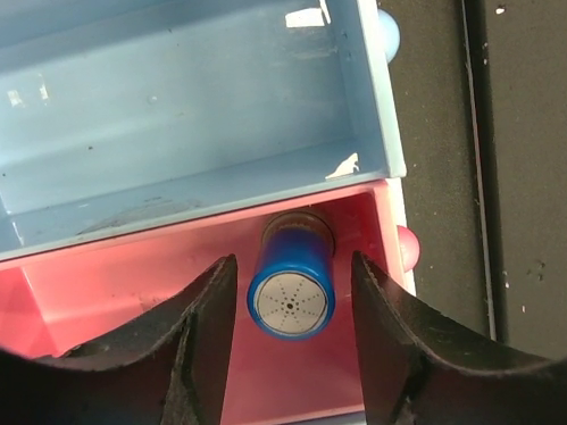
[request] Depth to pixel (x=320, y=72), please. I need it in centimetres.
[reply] Approx. 17.6 cm
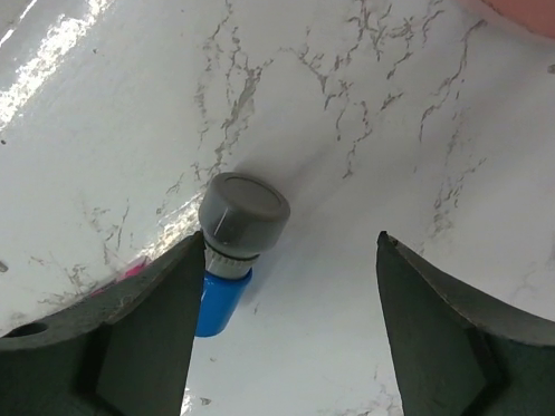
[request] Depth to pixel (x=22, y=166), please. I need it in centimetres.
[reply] Approx. 18.1 cm
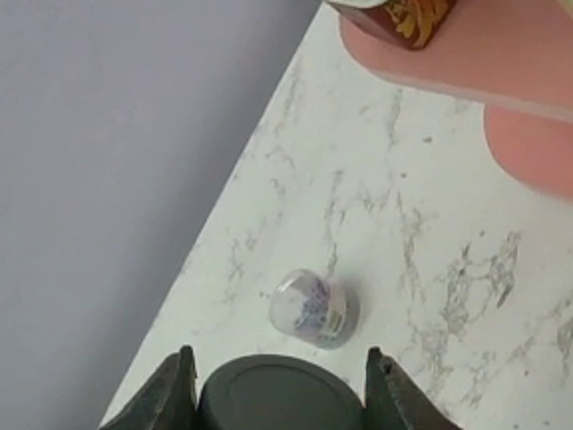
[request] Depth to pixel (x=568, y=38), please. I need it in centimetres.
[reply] Approx. 36.5 cm
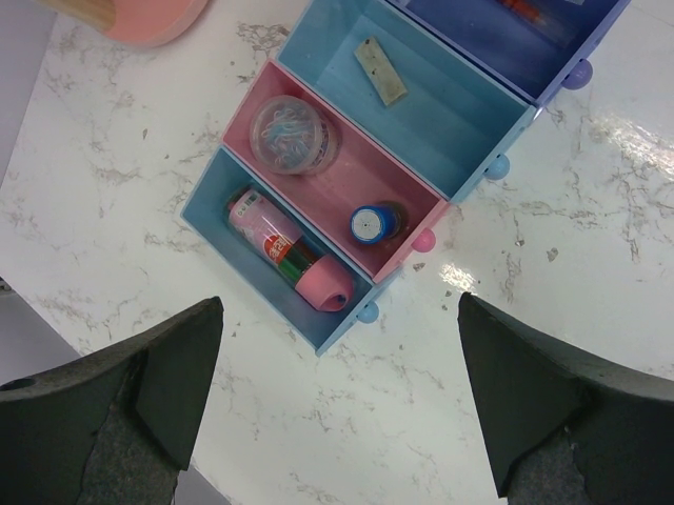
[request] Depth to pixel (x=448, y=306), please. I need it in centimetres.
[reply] Approx. 35.1 cm
